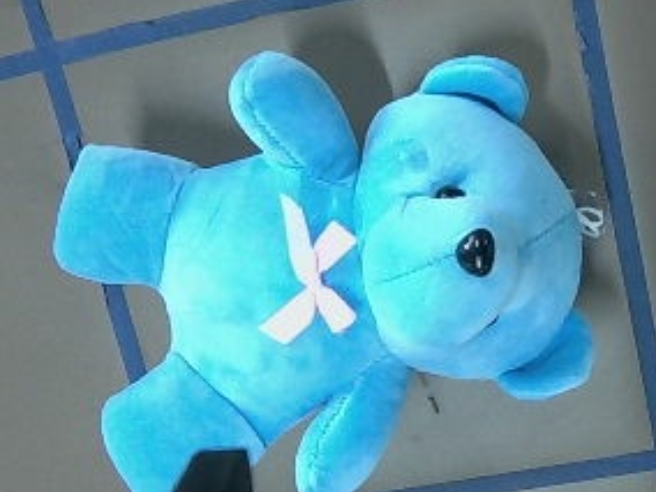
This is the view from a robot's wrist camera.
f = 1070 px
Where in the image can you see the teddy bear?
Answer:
(331, 269)
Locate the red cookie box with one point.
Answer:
no red cookie box in view
